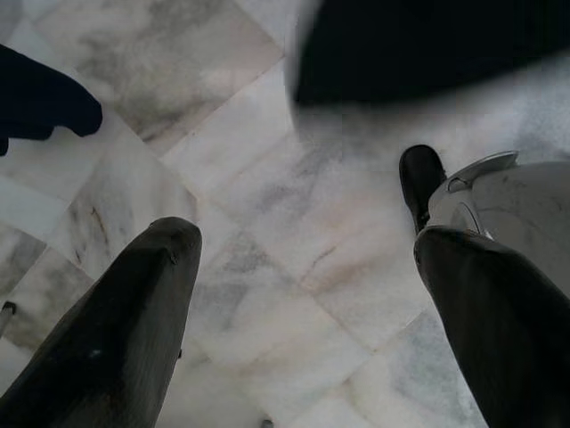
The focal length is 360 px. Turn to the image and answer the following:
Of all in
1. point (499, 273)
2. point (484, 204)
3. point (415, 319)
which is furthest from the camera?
point (415, 319)

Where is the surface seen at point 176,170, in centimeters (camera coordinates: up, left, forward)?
(8.2, 21.5, 70.2)

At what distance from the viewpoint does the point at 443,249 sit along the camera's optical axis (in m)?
0.089

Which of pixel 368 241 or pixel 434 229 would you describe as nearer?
pixel 434 229

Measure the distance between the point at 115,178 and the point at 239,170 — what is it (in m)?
0.269

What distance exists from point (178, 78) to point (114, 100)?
14.5 cm

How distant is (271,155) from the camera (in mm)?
660

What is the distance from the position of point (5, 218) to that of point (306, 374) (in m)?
0.759

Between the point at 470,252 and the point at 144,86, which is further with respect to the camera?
the point at 144,86

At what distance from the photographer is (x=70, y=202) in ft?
2.528

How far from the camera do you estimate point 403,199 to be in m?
0.628

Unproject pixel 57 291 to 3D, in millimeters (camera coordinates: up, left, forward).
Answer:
(-180, 526, 818)

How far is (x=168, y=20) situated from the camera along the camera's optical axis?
2.157 ft

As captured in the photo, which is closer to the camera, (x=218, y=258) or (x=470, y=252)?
(x=470, y=252)

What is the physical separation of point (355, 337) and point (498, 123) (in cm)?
45.3

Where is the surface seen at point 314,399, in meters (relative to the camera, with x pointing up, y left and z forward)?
(-0.380, -0.057, 0.729)

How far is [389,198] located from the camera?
63.3 cm

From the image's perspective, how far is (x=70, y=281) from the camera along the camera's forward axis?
2.641 ft

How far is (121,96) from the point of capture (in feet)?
2.301

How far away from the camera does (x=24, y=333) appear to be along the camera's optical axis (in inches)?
34.05

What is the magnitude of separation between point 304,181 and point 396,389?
1.445ft

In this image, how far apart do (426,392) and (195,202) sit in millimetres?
576

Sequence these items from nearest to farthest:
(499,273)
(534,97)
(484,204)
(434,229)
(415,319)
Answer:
(499,273)
(434,229)
(484,204)
(534,97)
(415,319)
